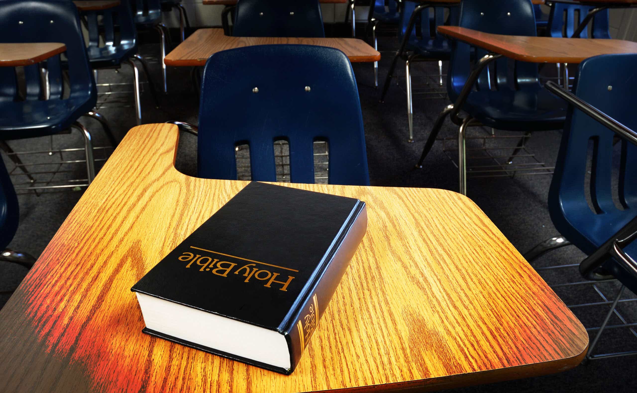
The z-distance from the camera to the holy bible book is 48.5cm.
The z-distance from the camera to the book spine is 49.7cm.
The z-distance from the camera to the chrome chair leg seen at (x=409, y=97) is 191.9cm.
